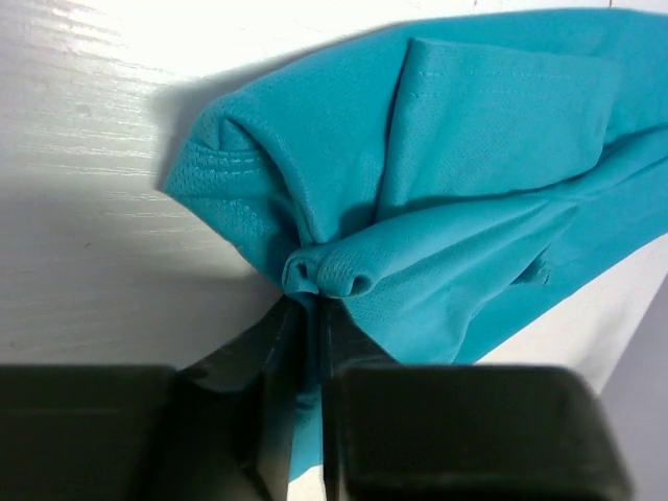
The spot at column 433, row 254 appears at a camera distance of 16.0 centimetres.
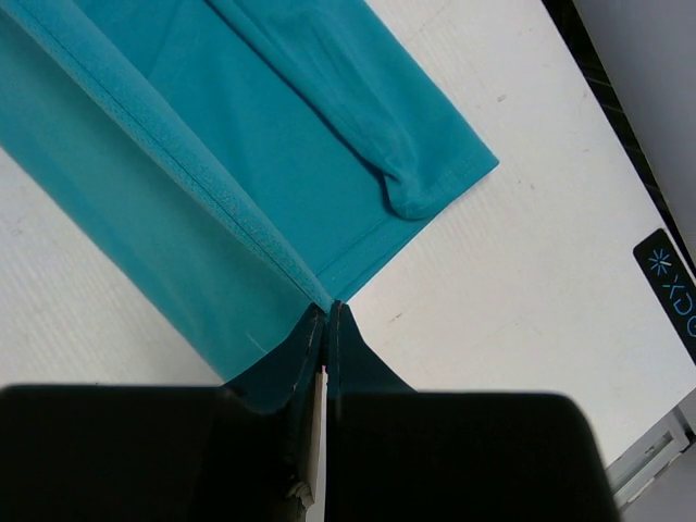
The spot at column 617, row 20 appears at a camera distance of 30.1 centimetres.
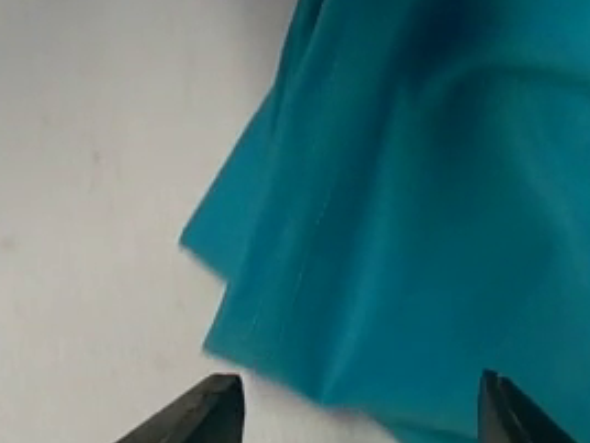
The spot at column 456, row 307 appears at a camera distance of 20.6 centimetres.
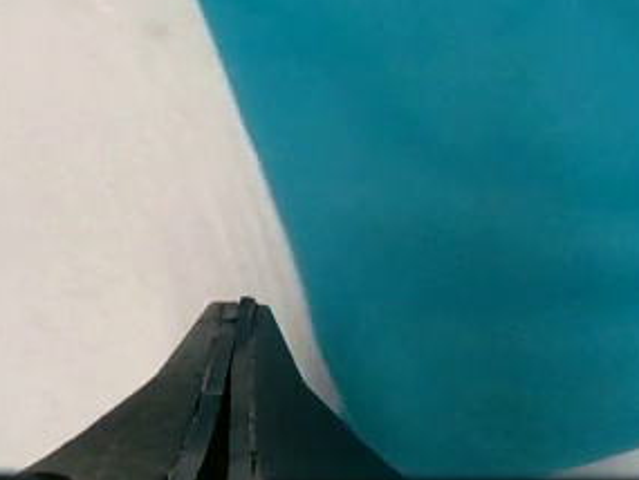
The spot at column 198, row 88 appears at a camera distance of 23.7 centimetres.
